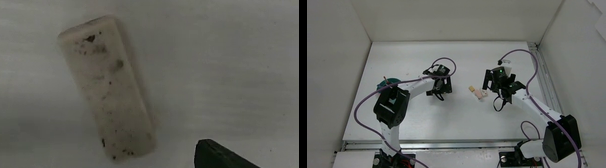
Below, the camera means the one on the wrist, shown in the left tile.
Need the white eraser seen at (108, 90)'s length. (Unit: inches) It comes to about 2.1 inches.
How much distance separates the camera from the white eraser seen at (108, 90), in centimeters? Looks like 13.8 centimeters.
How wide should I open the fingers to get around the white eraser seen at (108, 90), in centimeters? About 2.0 centimeters, judging by the image.
